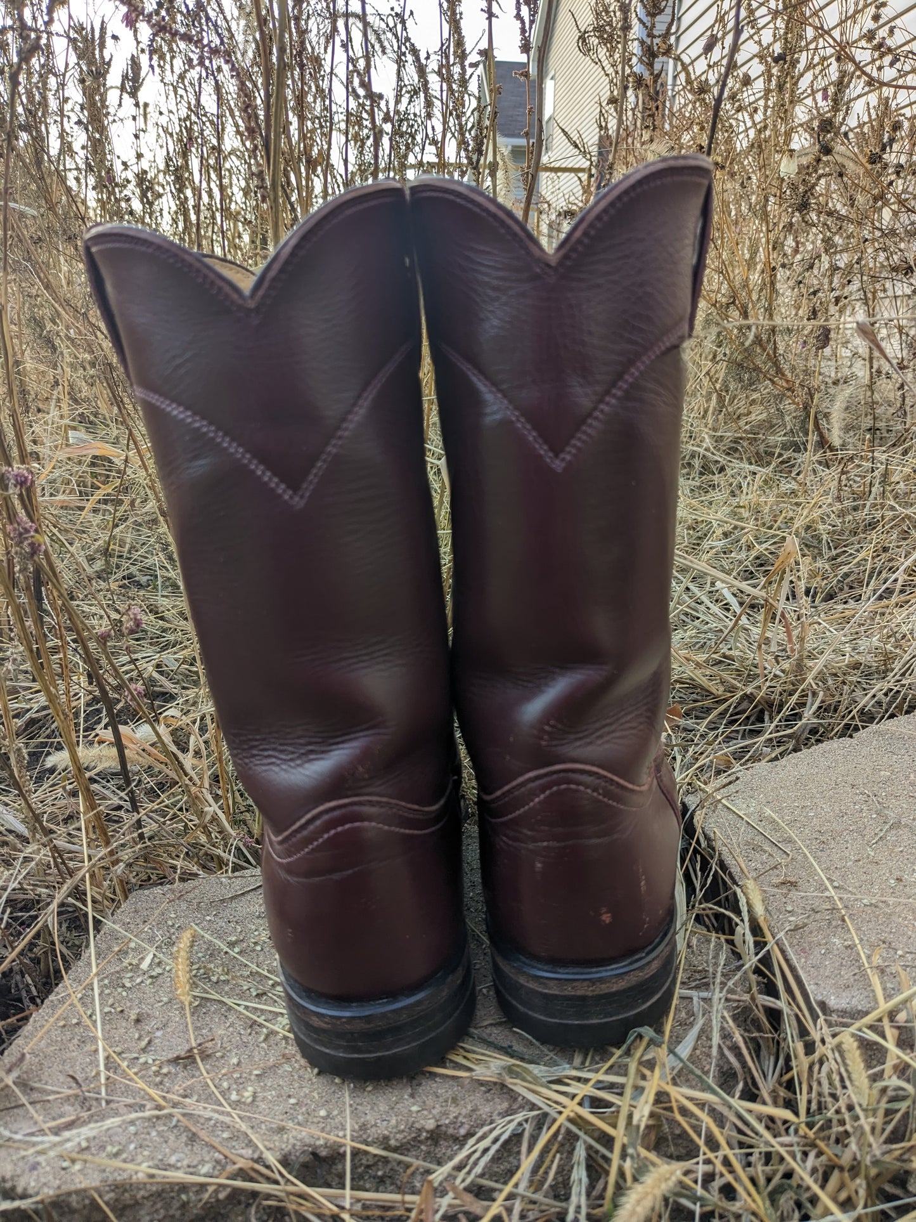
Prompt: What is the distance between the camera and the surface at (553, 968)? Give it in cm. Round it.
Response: About 38 centimeters.

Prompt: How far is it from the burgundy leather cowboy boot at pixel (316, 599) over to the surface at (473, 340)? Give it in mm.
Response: About 103 millimeters.

